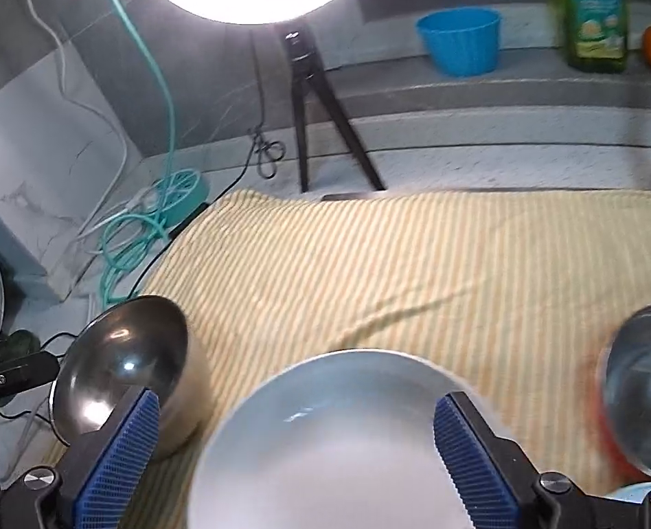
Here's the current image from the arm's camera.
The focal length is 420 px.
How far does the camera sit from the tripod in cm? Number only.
41.7

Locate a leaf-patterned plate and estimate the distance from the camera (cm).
Not in this picture.

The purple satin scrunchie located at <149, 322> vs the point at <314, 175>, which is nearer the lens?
No purple satin scrunchie visible.

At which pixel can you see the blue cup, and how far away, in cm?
<460, 40>, 43.0 centimetres

